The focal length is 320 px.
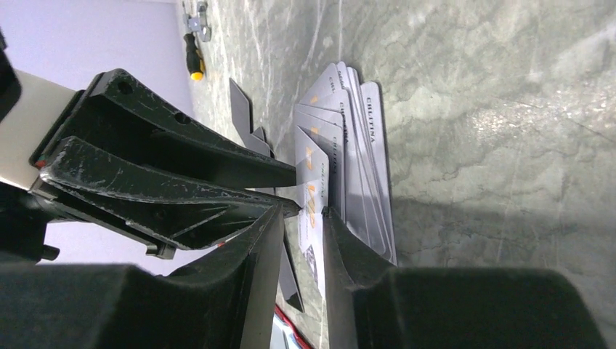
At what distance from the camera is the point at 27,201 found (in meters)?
0.207

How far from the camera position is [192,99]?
763 millimetres

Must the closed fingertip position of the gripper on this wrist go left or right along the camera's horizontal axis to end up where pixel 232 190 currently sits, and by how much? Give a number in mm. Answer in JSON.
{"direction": "left", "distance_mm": 39}

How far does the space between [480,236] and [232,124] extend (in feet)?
1.094

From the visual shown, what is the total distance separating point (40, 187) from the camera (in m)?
0.147

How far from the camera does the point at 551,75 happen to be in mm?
68

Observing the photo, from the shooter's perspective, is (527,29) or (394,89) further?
(394,89)

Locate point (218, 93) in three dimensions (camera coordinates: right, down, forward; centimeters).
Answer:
(-13.1, -10.9, 43.1)

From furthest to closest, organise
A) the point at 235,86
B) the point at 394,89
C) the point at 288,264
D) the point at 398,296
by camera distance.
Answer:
the point at 235,86 > the point at 288,264 > the point at 394,89 > the point at 398,296

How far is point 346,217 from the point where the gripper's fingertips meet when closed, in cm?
2.1

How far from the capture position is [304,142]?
17.7 cm

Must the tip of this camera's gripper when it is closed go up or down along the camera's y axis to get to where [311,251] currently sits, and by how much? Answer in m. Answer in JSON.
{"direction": "down", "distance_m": 0.030}

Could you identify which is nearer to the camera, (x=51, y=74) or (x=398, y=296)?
(x=398, y=296)

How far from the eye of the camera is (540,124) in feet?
0.235

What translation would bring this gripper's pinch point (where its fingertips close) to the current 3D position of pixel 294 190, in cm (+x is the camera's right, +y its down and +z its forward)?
(-0.8, -0.7, 7.2)

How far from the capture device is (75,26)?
0.696 meters

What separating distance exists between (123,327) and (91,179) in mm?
143

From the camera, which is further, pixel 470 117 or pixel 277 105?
pixel 277 105

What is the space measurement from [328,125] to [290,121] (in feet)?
0.208

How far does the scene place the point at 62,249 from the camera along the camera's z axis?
711mm

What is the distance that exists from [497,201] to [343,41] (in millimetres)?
92

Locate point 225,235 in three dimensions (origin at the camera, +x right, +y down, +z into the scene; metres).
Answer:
(-0.058, 0.041, 0.207)

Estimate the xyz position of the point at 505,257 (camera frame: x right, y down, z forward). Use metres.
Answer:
(0.052, 0.023, 0.085)

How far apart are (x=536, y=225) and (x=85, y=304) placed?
0.294 feet

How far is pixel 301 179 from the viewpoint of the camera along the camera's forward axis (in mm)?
190

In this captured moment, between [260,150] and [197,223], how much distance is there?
0.106 metres

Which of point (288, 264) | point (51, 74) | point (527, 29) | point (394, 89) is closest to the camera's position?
point (527, 29)
